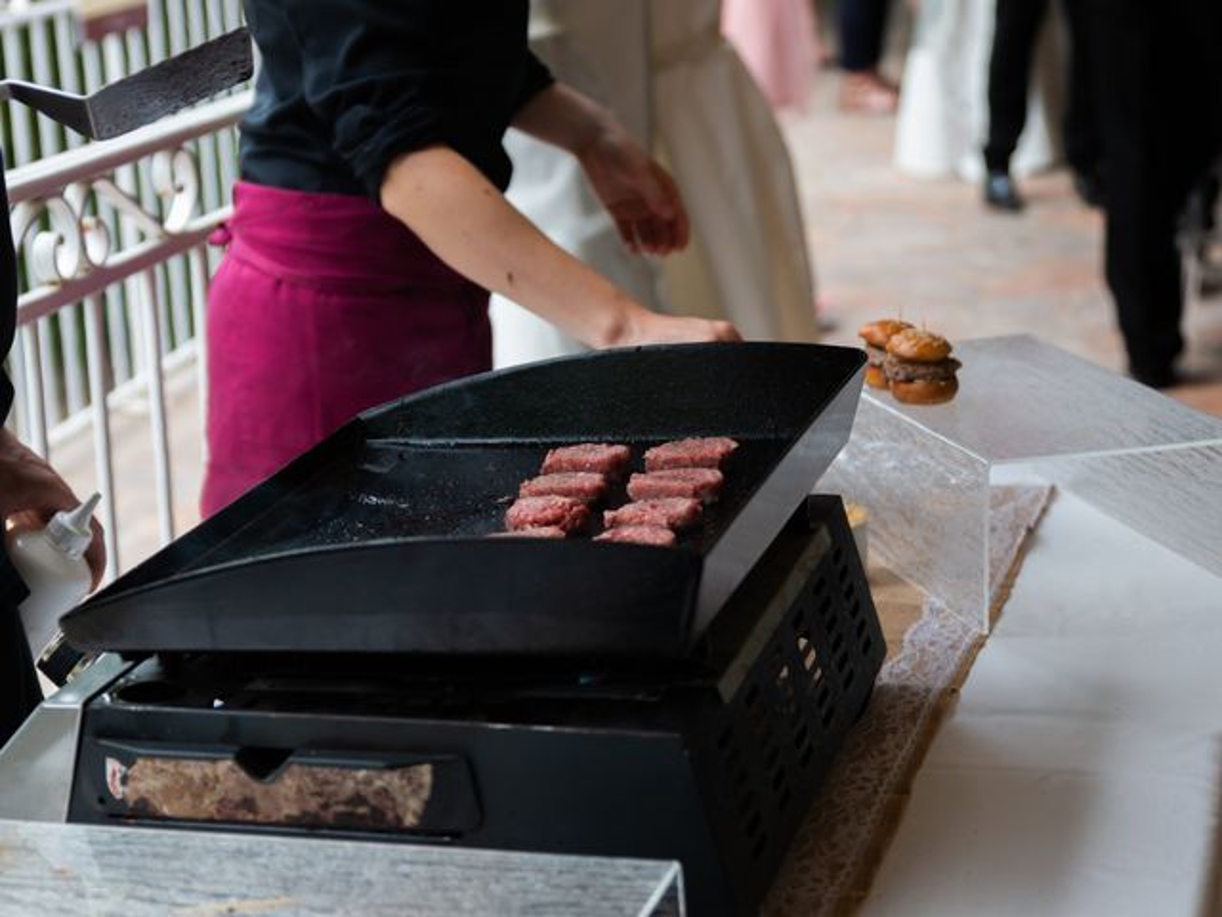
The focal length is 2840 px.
> camera to the pink apron distance pls
Report lengths in cm. A rough figure will do. Write numbers in words.
two hundred sixty-seven centimetres
> How far is the pink apron at <323, 327> to the raw meat patty at <655, 512> (cm)? A rough figure will do. Write numbers in words.
seventy-nine centimetres
> Depth to the raw meat patty at <655, 512>, please. Report lengths in cm. A rough figure will do. Write numbers in words.
one hundred ninety-six centimetres
> Looking from the camera, how much further away is the spot at pixel <422, 134> than the spot at pixel <804, 734> (cm)? A rough figure will do. Write numbers in words.
forty-two centimetres
> What depth would a depth sensor at the camera report for the spot at pixel <312, 302> (cm)? A rough figure will do. Write numbers in words.
two hundred sixty-seven centimetres
